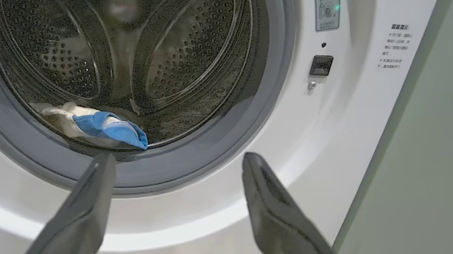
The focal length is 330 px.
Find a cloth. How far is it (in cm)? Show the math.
Position in the image: (88, 123)
Edge pixels: (35, 109), (147, 141)
Span in the image = sqrt((147 - 35)^2 + (141 - 109)^2) = 116 px
Actual span: about 14.3 cm
Depth = focal length * actual span / span in the image = 330 * 14.3 / 116 = 40.7 cm
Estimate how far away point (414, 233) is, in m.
0.490
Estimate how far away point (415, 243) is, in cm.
50.5
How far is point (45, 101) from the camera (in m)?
0.408
